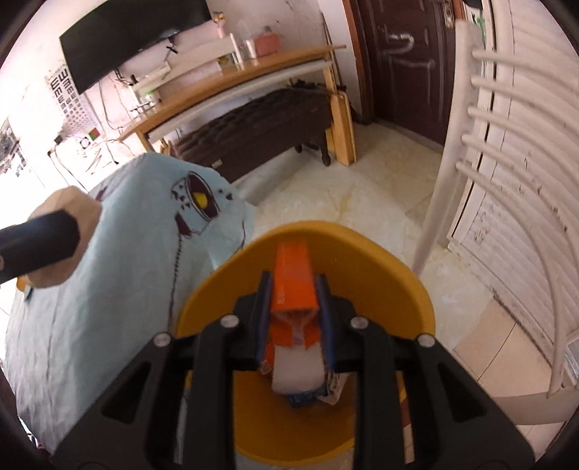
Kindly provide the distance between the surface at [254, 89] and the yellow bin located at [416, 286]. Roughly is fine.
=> 95 cm
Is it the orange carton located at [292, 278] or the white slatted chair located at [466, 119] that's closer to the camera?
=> The orange carton
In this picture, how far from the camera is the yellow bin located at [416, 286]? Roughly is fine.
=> 16 cm
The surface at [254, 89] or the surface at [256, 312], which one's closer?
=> The surface at [256, 312]
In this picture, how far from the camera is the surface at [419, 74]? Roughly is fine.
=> 98 cm
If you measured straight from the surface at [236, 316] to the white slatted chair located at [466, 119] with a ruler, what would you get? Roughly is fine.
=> 28 cm
